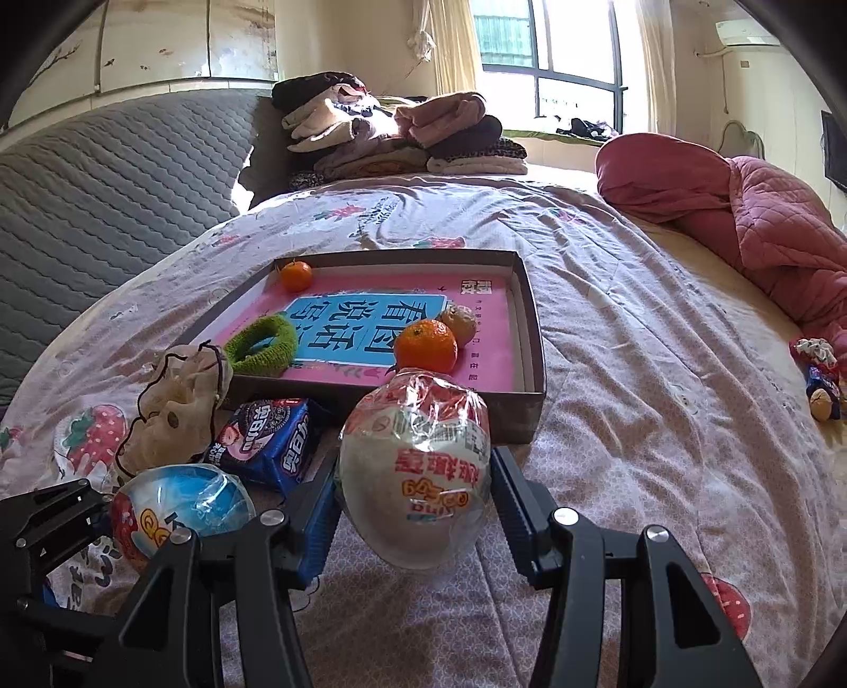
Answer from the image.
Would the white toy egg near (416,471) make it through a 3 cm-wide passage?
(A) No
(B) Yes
(A)

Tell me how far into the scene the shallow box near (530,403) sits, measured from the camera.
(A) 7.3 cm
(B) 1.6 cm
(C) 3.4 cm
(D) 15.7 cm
(D)

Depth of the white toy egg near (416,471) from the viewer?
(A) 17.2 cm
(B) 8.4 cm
(B)

